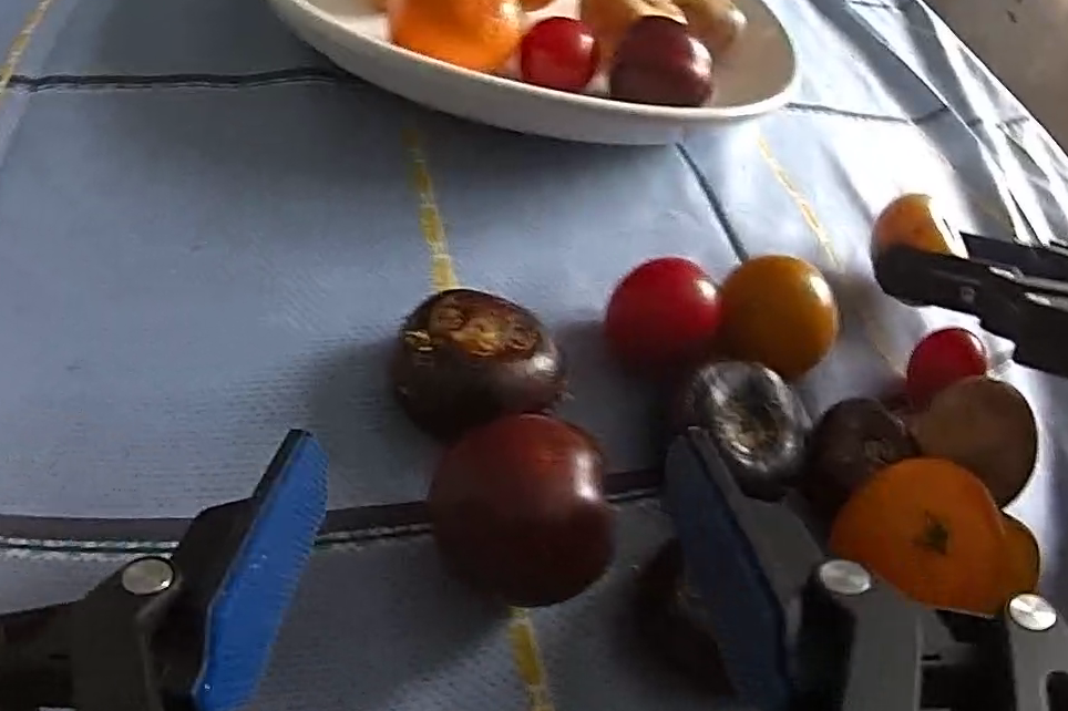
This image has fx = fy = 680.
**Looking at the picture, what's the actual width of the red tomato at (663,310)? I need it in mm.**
around 30 mm

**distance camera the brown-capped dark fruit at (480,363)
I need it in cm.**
around 15.3 cm

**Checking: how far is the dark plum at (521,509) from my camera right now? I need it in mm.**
around 120 mm

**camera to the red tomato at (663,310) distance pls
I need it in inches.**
around 6.8 in

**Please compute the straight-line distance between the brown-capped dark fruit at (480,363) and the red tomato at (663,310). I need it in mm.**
around 52 mm

